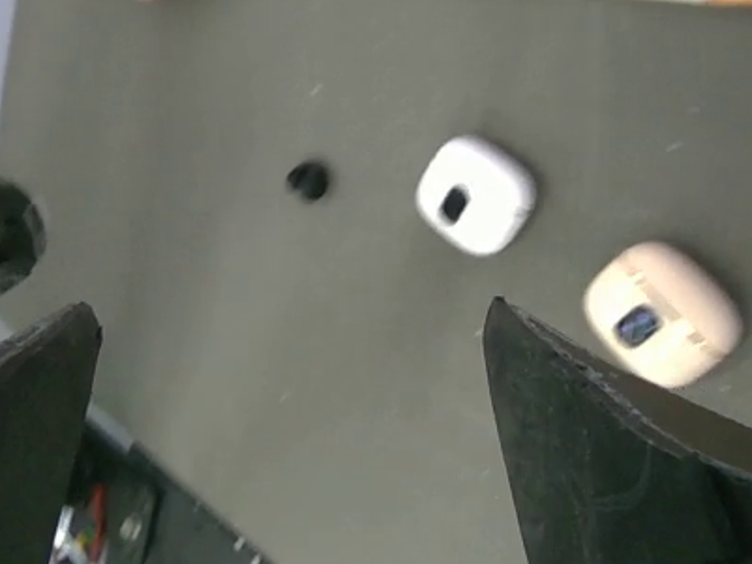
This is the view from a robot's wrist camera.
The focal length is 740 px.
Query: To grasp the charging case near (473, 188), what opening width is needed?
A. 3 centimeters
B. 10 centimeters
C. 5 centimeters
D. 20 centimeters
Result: C
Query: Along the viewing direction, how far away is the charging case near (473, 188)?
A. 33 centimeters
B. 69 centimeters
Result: A
